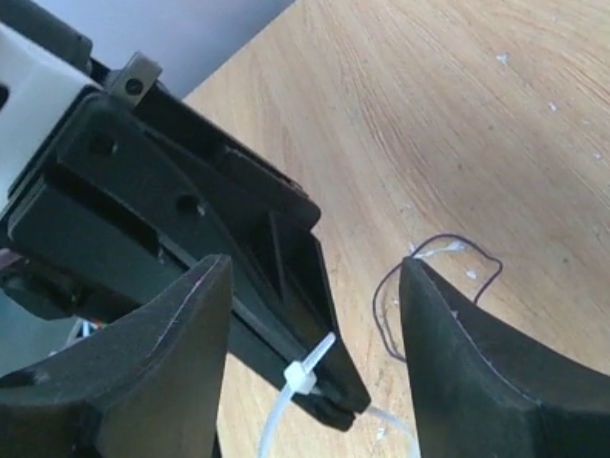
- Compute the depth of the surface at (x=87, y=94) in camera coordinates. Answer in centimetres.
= 19.5
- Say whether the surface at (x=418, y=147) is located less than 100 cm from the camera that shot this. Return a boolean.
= true
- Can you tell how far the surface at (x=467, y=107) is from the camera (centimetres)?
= 43.0
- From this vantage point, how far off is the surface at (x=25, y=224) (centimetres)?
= 18.7
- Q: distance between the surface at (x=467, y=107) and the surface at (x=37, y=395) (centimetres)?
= 40.7
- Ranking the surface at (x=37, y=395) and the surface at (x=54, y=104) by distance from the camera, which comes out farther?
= surface at (x=54, y=104)
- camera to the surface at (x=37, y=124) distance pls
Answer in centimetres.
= 19.4
